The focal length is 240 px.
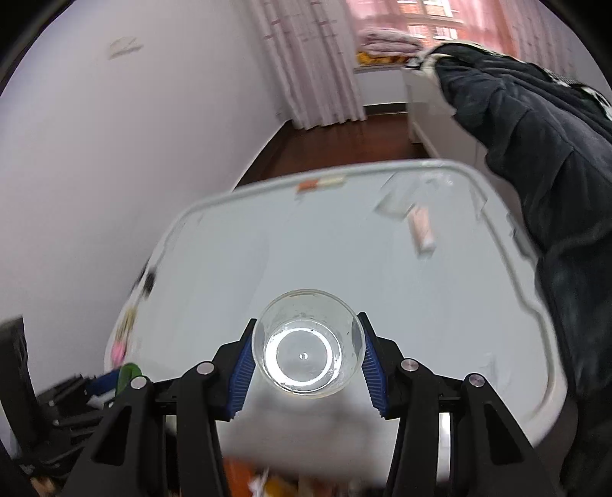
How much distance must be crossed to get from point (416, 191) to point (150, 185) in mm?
793

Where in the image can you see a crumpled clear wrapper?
(398, 199)

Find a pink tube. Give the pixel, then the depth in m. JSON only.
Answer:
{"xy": [423, 231], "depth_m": 0.261}

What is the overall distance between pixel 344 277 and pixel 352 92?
5.751ft

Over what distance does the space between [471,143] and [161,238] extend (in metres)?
0.752

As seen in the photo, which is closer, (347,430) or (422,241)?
(347,430)

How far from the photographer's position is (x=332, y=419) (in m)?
0.169

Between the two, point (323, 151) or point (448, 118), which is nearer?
point (448, 118)

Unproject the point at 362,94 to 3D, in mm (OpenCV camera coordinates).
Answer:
(428, -1353, 1466)

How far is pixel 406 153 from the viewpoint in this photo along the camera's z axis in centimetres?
111.6

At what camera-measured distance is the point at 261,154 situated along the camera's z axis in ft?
4.487

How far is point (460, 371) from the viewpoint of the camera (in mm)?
159

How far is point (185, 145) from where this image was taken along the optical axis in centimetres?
77.4

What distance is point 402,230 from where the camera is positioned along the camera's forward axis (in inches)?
11.06

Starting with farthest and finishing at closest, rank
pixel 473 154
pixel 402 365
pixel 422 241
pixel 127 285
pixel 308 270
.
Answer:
pixel 127 285 > pixel 473 154 > pixel 308 270 > pixel 422 241 > pixel 402 365

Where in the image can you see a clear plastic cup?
(308, 346)

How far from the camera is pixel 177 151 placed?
73.7cm

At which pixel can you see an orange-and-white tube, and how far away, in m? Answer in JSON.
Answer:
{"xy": [321, 184], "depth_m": 0.380}

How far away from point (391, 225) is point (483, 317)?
0.166m

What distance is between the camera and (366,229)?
0.992 feet

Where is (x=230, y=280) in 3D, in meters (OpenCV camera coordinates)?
(-0.108, 0.021, 0.313)
